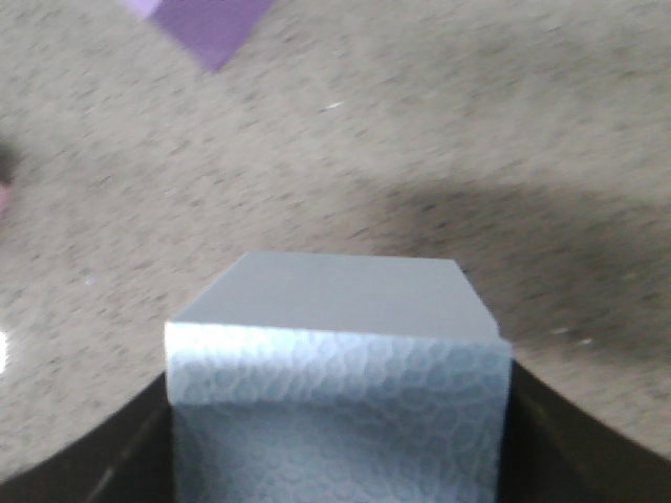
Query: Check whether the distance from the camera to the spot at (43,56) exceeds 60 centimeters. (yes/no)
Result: no
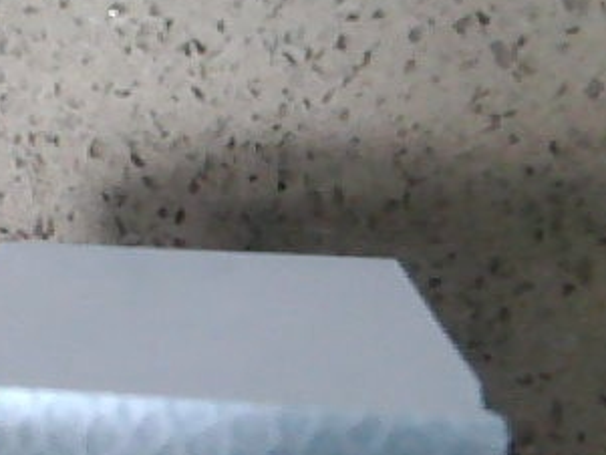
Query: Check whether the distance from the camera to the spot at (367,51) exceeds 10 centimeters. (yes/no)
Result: yes
